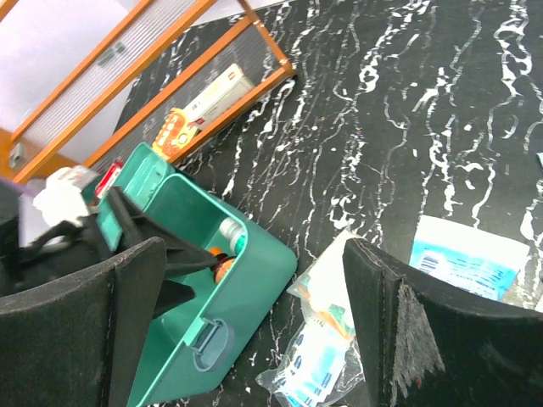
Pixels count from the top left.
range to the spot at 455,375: 65 mm
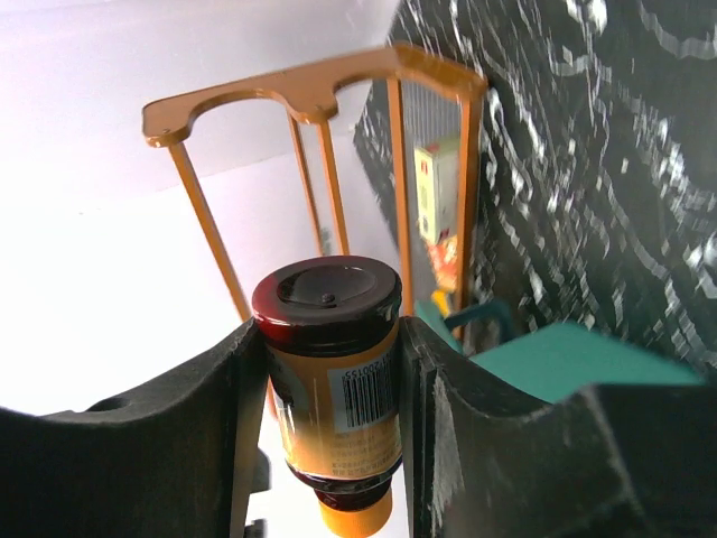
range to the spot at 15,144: 562 mm
